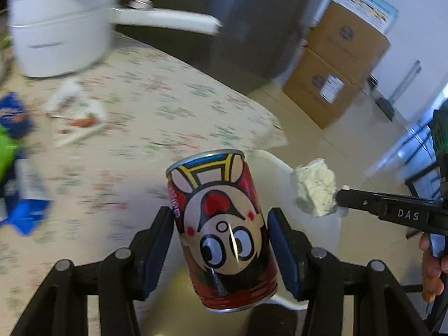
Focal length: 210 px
Can you see whether the flowered cloth located at x=167, y=114 or the small torn packet located at x=73, y=107 is farther from the camera?
the flowered cloth

Can you see whether the long handle located at x=174, y=20 or the red drink can located at x=224, y=235 is farther from the camera?
the long handle

How far should the jaws open to grab the red drink can located at x=224, y=235?
4.5 cm

